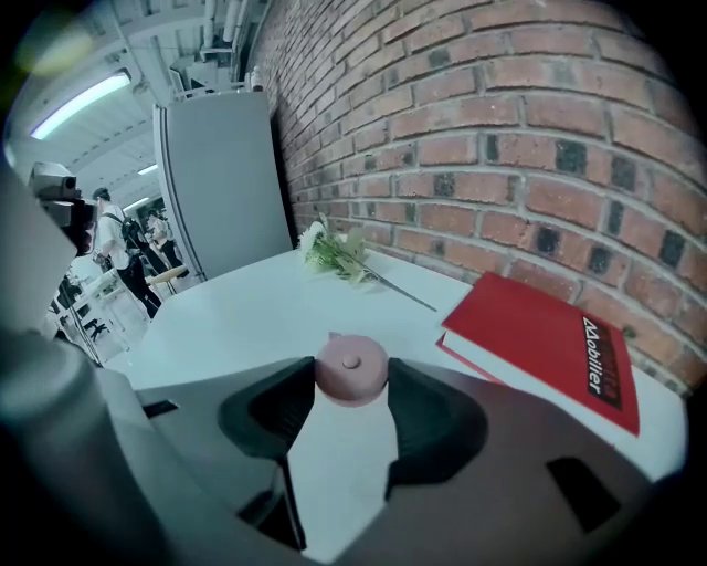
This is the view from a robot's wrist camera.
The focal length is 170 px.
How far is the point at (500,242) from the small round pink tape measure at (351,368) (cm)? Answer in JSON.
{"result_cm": 27.9}
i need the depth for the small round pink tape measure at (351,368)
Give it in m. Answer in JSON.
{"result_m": 0.100}
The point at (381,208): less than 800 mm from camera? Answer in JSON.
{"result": true}
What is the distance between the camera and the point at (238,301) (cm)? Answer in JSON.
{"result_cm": 30.0}
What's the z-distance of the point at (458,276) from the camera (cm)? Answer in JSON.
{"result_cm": 29.2}
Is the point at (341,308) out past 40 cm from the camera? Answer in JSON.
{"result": false}
